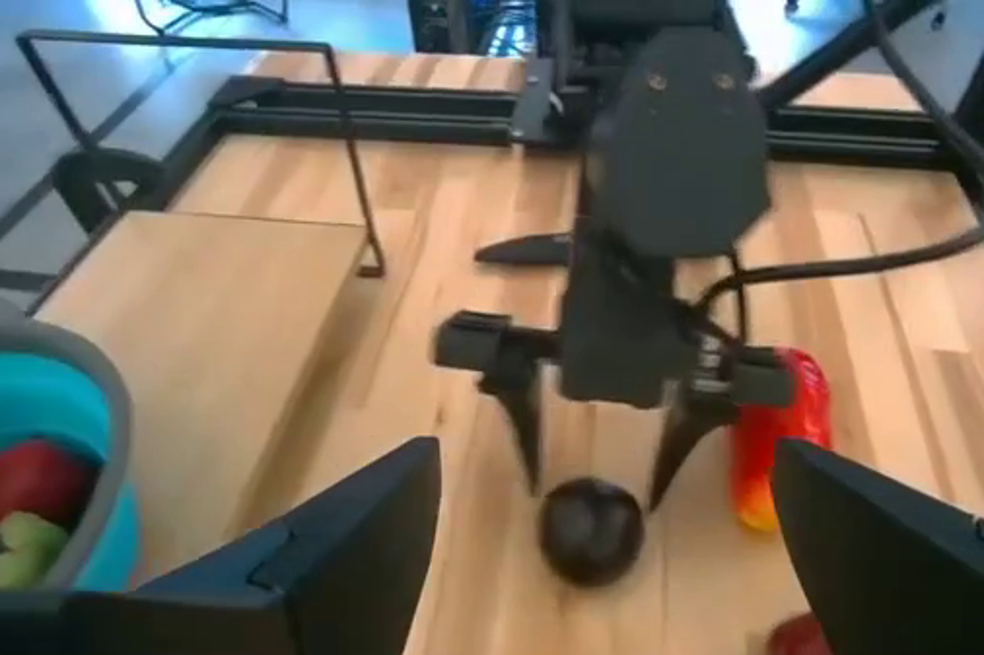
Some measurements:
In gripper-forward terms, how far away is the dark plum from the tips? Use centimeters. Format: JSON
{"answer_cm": 17.5}

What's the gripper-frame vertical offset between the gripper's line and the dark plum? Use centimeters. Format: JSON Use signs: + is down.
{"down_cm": 13.7}

